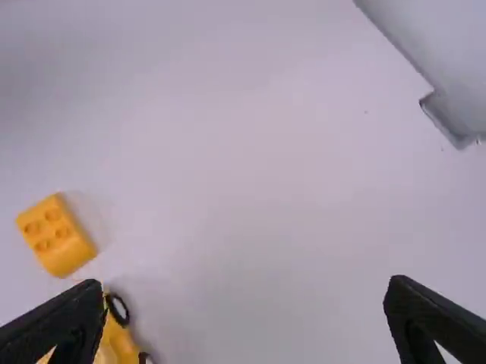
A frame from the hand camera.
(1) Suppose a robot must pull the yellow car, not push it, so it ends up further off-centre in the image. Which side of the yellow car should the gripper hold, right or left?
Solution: Left.
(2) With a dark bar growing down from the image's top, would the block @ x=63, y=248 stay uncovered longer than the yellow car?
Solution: No.
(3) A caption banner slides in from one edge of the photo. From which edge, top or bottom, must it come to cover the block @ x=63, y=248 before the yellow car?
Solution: Top.
